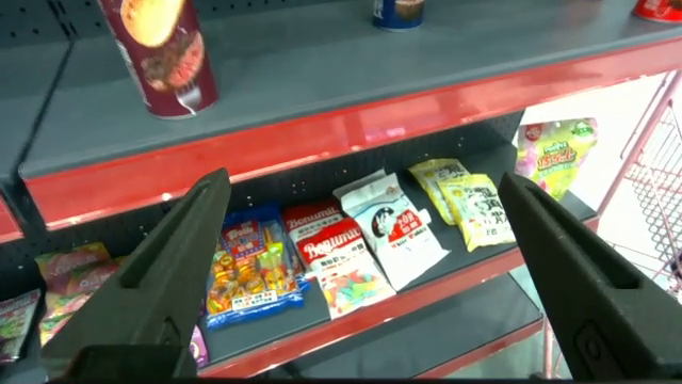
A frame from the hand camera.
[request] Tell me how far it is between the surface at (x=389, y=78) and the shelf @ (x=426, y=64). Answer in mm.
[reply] From the surface at (x=389, y=78) to the shelf @ (x=426, y=64) it is 52 millimetres.
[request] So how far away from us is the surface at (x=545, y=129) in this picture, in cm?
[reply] Looking through the camera, the surface at (x=545, y=129) is about 68.4 centimetres away.
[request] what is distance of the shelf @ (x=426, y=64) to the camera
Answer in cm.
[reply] The estimated depth of the shelf @ (x=426, y=64) from the camera is 36.2 centimetres.
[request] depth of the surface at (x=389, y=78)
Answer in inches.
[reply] The surface at (x=389, y=78) has a depth from the camera of 13.4 inches.
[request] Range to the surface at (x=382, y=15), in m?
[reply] In this image, the depth of the surface at (x=382, y=15) is roughly 0.444 metres.
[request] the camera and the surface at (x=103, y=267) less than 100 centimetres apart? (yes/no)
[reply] Yes
